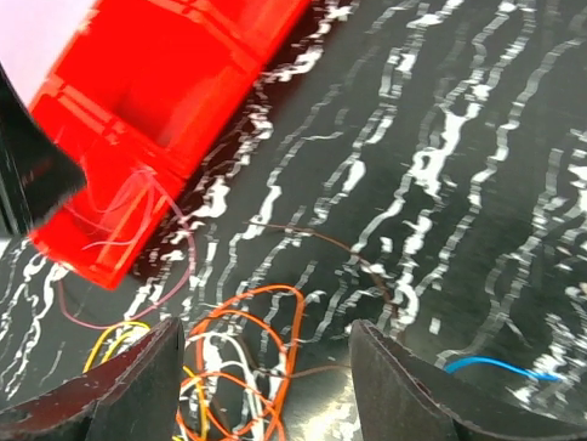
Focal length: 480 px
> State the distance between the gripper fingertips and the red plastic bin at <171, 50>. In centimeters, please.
44.4 cm.
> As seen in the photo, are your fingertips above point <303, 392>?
Yes.
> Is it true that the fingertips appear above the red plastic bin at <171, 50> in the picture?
No.
